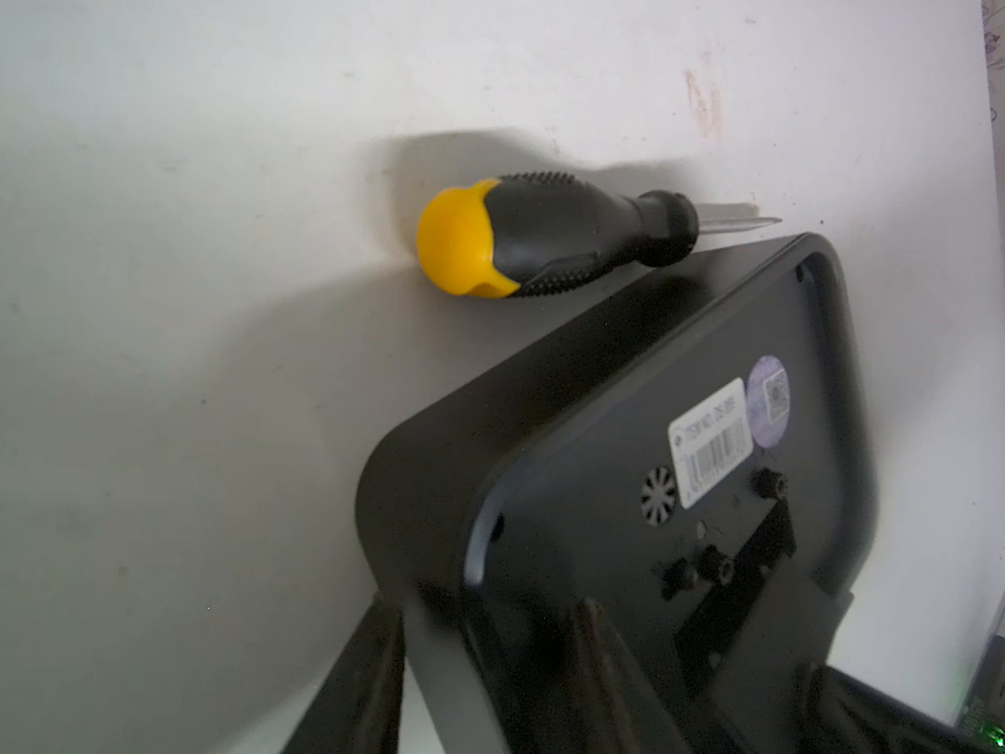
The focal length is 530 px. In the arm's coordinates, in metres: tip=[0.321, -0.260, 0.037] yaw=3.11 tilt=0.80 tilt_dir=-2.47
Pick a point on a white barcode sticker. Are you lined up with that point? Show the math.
White barcode sticker: pixel (708, 438)
Going straight down, the gripper lands at: (487, 625)
Gap right in the picture ≈ 0.061 m
Gap up in the picture ≈ 0.026 m
Picture right, in the arm's axes = (cos(yaw), sin(yaw)) = (cos(3.11), sin(3.11)) = (-1.000, 0.032)
Picture up, in the arm's axes = (-sin(yaw), cos(yaw)) = (-0.032, -1.000)
Move = gap right × picture right + gap up × picture up = 0.061 × (-1.000, 0.032) + 0.026 × (-0.032, -1.000) = (-0.062, -0.024) m
Target = tip + move = (0.321, -0.260) + (-0.062, -0.024) = (0.259, -0.284) m
Length of the move = √((-0.062)² + (-0.024)²) = 0.066 m
Lined up (within 0.02 m)? 0.066 ≥ 0.02, so no
